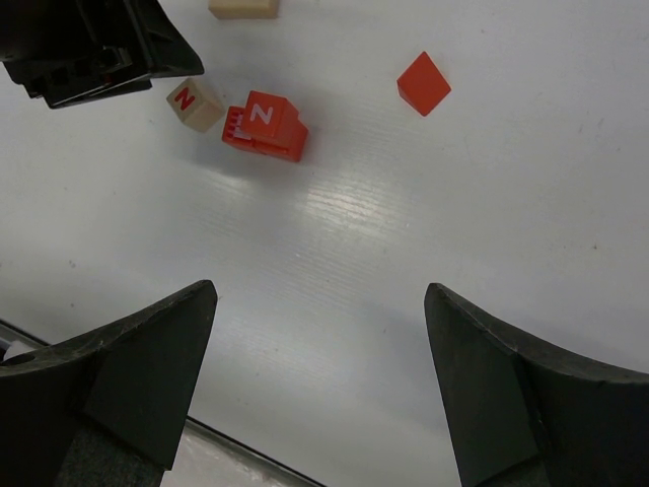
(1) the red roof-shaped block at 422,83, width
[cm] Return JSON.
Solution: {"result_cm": 3.2}
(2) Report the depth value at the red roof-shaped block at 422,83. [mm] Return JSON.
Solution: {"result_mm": 297}
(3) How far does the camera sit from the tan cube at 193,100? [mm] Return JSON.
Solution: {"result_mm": 328}
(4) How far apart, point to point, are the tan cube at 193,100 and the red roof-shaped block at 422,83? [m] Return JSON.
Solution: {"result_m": 0.186}
